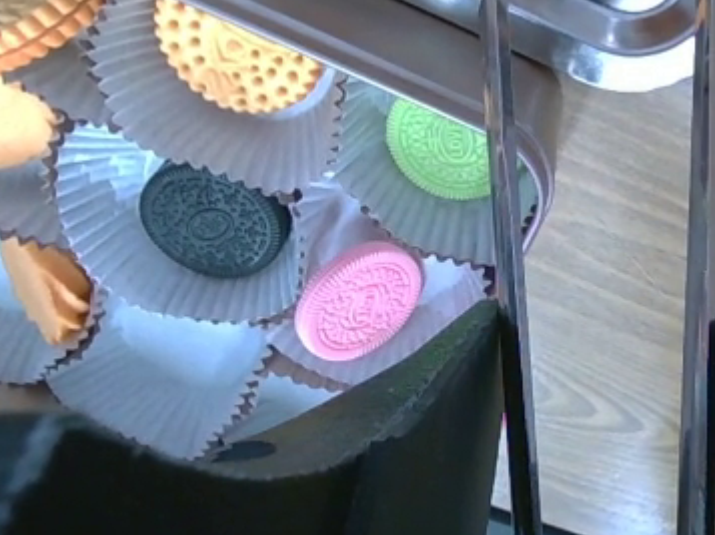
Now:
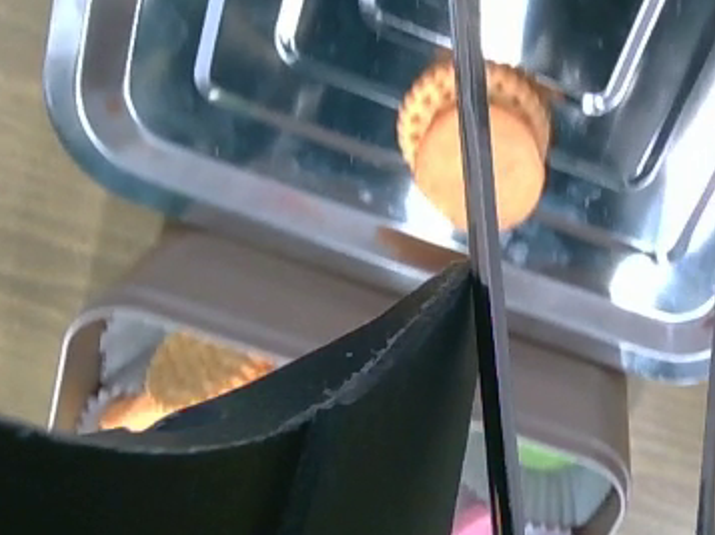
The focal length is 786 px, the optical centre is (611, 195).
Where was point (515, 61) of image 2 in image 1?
out of view
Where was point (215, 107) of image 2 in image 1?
out of view
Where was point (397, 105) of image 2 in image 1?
out of view
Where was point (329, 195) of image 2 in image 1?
out of view
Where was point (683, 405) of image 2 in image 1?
[631, 132]
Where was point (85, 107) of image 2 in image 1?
out of view
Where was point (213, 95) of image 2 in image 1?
out of view
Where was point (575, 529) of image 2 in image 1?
[491, 266]
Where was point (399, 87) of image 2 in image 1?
out of view
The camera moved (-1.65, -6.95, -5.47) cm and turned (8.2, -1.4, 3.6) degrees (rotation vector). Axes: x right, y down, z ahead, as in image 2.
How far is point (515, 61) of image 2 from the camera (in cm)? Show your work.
Match in image 1: out of view, so can't triangulate
Depth ≈ 26.3 cm
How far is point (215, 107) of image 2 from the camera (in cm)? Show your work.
Match in image 1: out of view, so can't triangulate
Depth ≈ 26.7 cm
